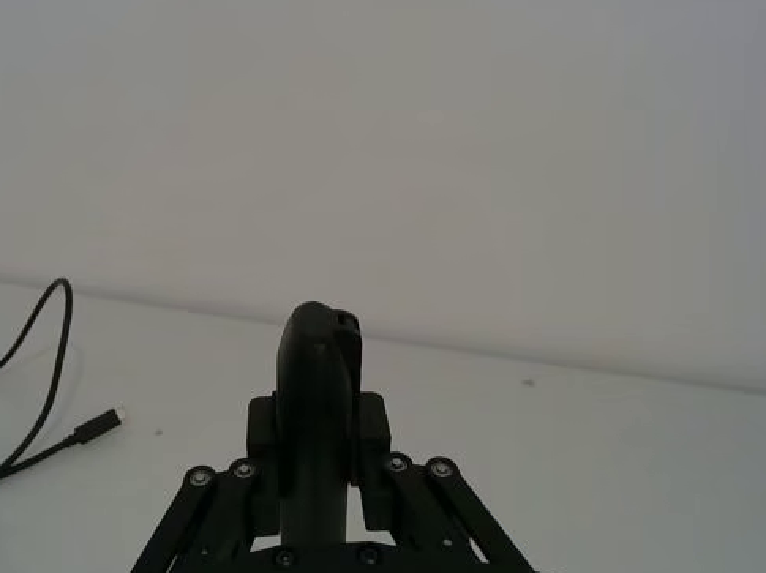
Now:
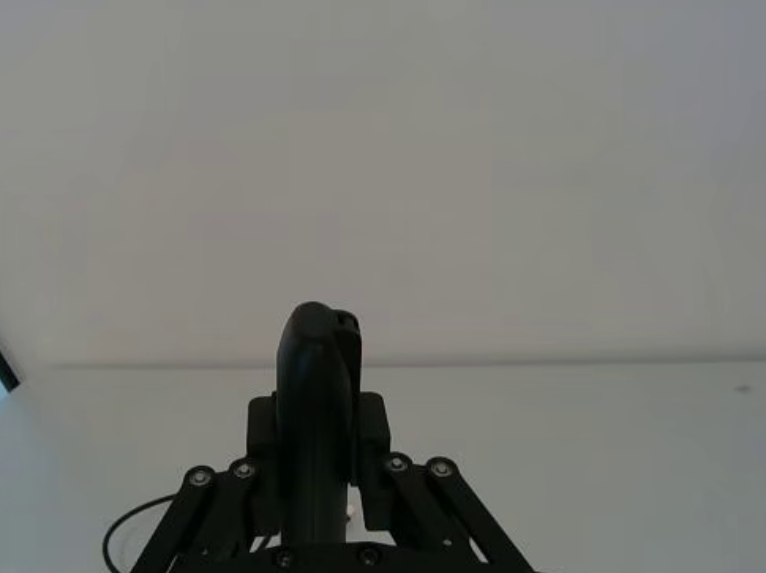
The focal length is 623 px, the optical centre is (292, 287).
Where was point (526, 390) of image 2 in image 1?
hidden
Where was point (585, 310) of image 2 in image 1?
[403, 284]
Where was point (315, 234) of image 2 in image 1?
[152, 139]
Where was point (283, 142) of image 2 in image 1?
[143, 23]
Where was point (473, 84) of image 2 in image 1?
[356, 15]
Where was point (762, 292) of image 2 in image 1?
[556, 298]
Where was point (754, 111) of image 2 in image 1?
[591, 118]
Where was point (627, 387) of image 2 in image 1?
[426, 364]
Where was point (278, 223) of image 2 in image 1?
[114, 116]
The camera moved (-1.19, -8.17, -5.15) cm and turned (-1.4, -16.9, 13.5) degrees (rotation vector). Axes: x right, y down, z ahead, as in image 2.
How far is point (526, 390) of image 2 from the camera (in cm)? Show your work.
Same point in image 1: hidden, so can't triangulate
Depth by eye ≈ 57.9 cm
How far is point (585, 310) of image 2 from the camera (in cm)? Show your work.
Same point in image 1: (403, 284)
Lens distortion: small
Without the rotation = (403, 284) rotated by (1.4, 16.9, -13.5) degrees = (602, 216)
Disparity in y = 216 − 310 = -94 px
Pixels from centre = 216 − 287 = -71 px
Depth = (focal length × move down − pixels from centre × move ahead) / disparity = (623 × (-8.17) − (-71) × (-5.15)) / (-94) = (-5089.91 − 365.65) / (-94) = -5455.56 / (-94) = 58.0 cm
